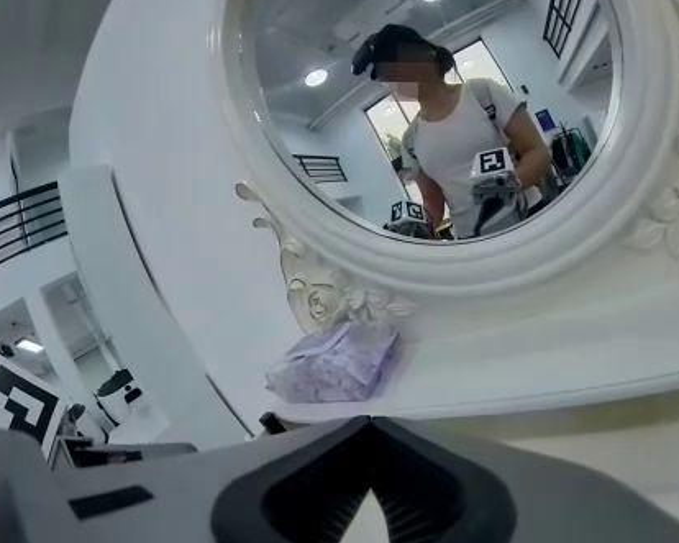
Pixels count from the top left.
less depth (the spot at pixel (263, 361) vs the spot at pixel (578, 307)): the spot at pixel (578, 307)
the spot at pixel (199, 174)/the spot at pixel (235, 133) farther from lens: the spot at pixel (199, 174)
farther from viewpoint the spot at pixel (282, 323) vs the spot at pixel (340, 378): the spot at pixel (282, 323)
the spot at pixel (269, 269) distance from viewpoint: 0.435 m
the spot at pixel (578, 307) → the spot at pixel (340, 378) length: 0.253 m
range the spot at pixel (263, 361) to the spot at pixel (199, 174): 0.455 m
